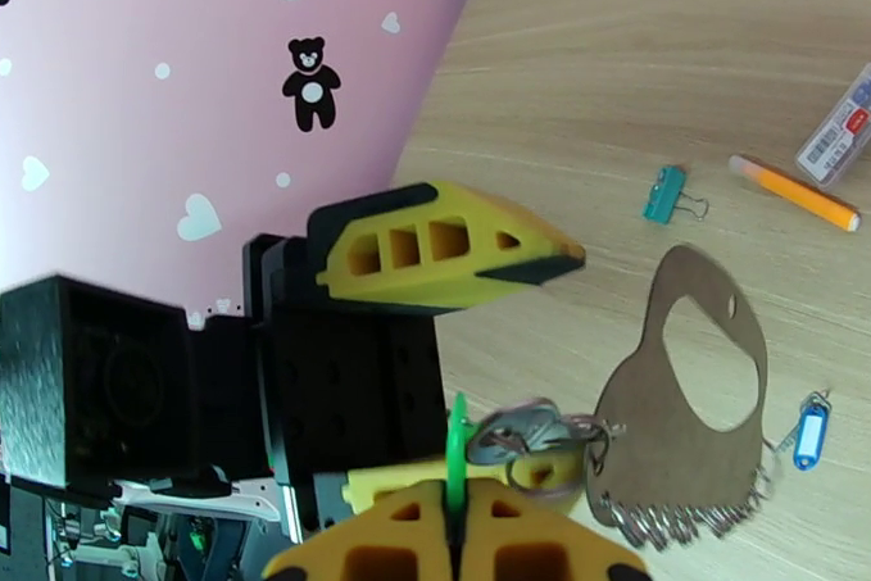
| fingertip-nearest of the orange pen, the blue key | the blue key |
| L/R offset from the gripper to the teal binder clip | right: 0.19 m |
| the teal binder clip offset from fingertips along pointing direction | 0.37 m |
